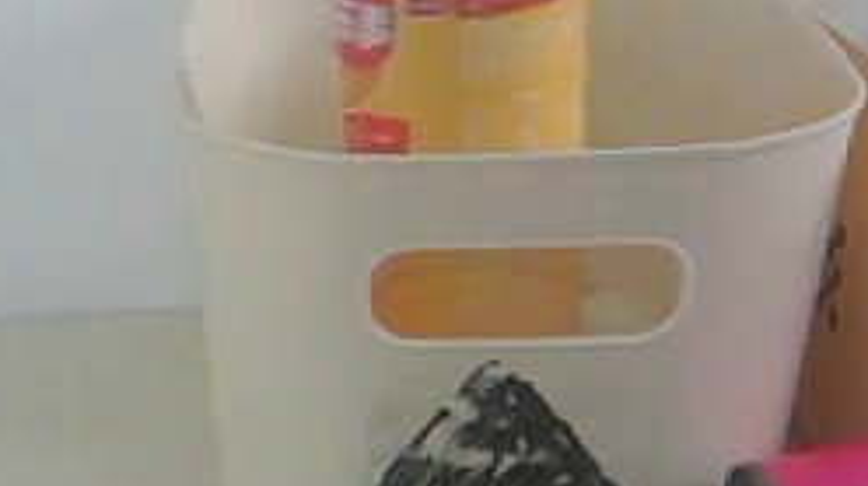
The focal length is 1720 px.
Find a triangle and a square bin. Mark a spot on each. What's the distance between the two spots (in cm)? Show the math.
Triangle: pixel (495, 466), depth ≈ 45.6 cm
Square bin: pixel (495, 368), depth ≈ 43.8 cm
Offset across the image ≈ 2.5 cm
Depth offset = 45.6 − 43.8 = 1.8 cm
Distance = √(offset across the image² + depth offset²) = √(2.5² + 1.8²) = 3.1 cm
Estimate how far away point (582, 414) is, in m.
0.45
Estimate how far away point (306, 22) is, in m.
0.63
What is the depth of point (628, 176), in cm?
40.6
